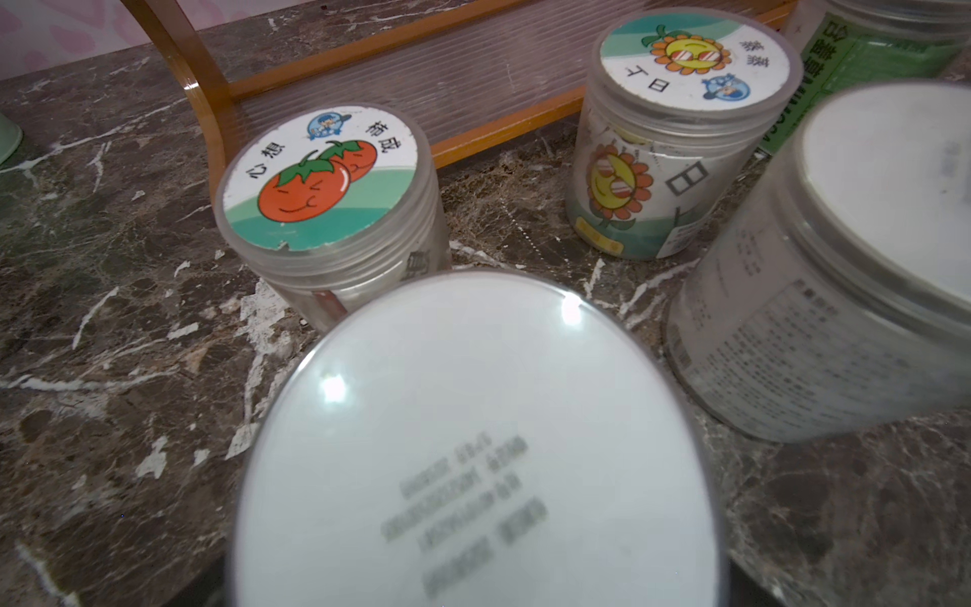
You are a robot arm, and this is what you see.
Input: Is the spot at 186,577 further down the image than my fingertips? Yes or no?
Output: yes
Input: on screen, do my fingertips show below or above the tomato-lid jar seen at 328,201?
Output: below
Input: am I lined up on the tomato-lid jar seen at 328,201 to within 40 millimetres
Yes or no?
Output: no
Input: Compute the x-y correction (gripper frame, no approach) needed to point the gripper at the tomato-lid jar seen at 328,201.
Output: 52 millimetres left / 64 millimetres up
